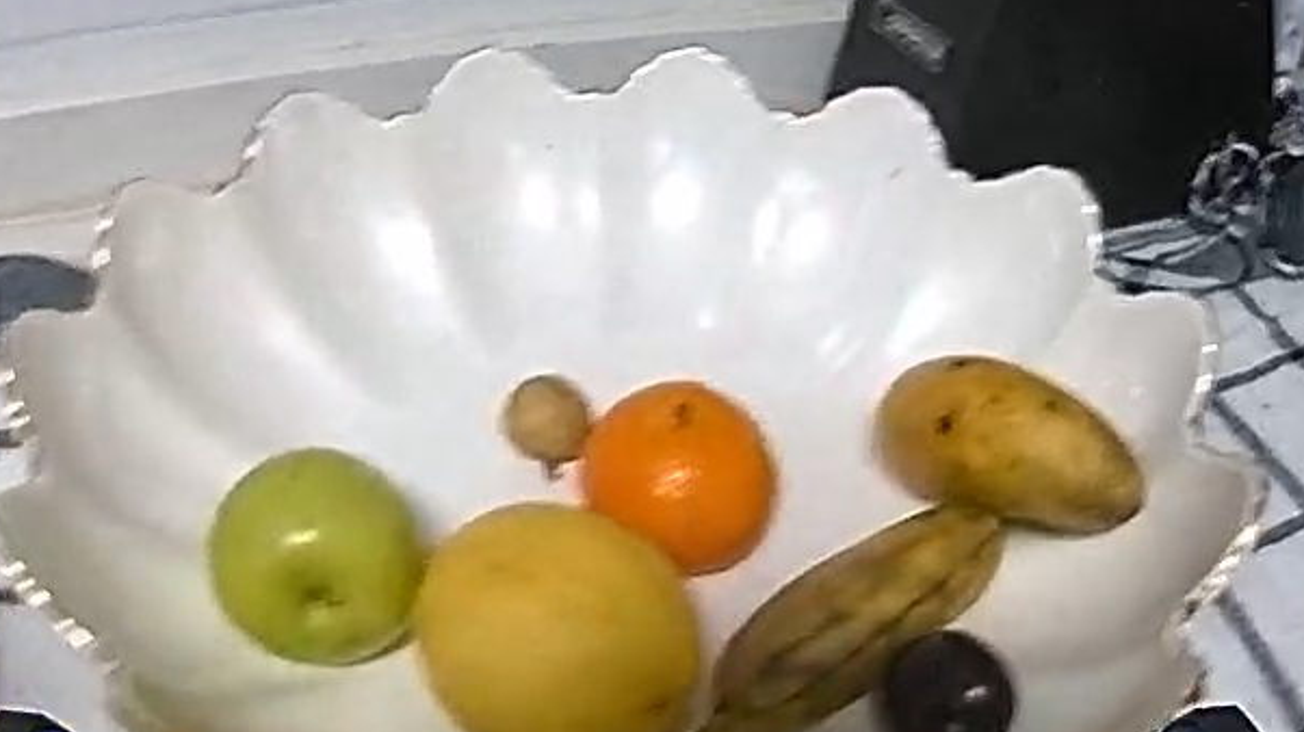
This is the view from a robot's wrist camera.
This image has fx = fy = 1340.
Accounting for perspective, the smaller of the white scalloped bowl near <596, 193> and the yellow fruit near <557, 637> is the yellow fruit.
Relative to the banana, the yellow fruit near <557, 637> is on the left in the image.
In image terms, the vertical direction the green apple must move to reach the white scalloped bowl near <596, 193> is up.
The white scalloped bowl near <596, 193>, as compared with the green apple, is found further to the right in the image.
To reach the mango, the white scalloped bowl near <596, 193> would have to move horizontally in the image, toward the right.
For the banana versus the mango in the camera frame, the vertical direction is down.
